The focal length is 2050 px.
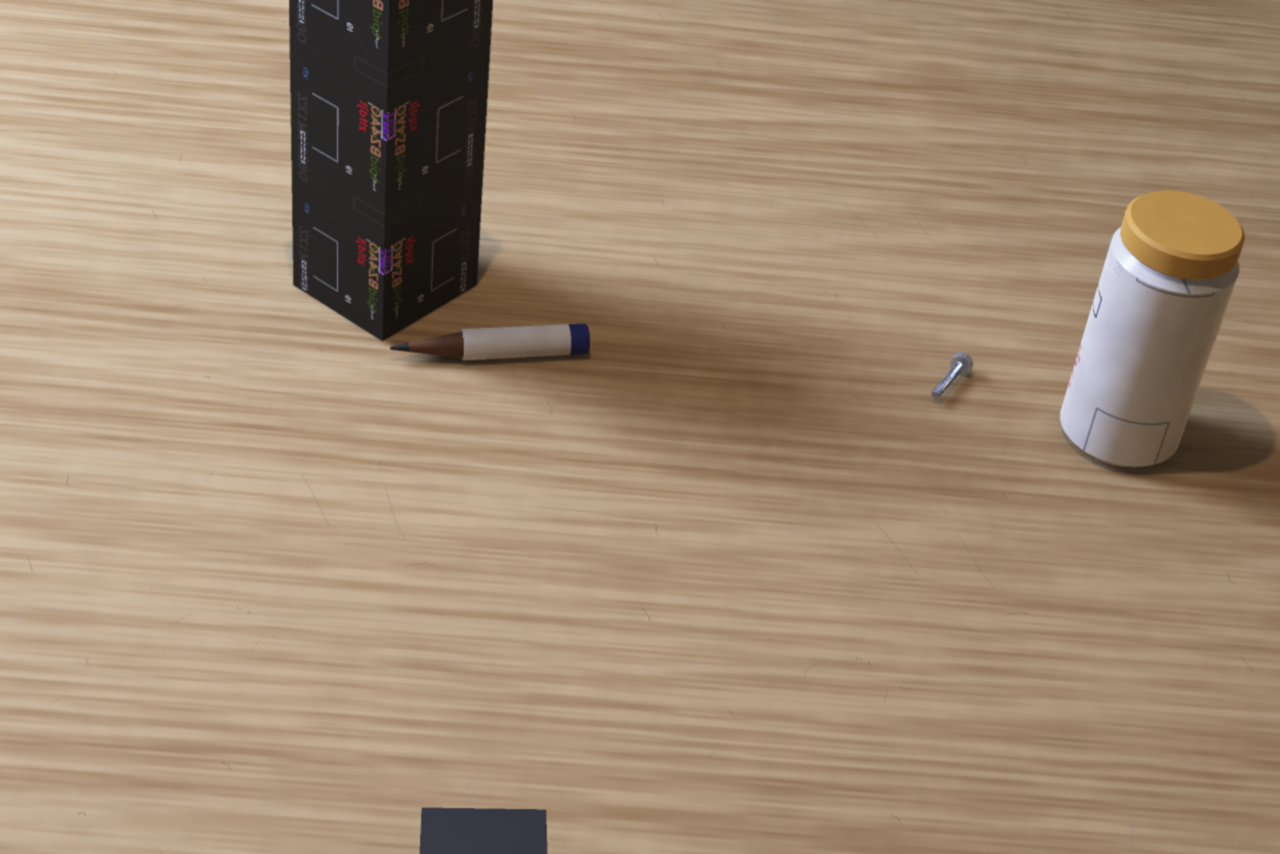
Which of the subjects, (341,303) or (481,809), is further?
(341,303)

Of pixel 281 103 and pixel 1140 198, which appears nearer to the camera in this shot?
pixel 1140 198

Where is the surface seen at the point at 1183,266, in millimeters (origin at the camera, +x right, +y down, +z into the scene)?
(260, -77, 981)

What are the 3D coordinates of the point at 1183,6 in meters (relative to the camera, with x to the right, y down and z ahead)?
(0.389, -0.301, 1.468)

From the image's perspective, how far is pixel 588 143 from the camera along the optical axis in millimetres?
1254

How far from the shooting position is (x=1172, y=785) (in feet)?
2.961

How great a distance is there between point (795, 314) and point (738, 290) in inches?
1.43

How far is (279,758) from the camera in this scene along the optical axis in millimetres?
866

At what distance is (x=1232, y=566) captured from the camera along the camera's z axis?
1.016 m

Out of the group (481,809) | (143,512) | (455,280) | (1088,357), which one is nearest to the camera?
(481,809)

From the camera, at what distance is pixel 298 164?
106.1 centimetres

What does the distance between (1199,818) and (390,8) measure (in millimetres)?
517

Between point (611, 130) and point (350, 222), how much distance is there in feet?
0.858

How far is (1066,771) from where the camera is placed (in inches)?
35.54

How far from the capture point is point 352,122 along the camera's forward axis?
1.016 m

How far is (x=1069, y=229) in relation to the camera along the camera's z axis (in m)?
1.233

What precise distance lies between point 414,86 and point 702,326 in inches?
8.62
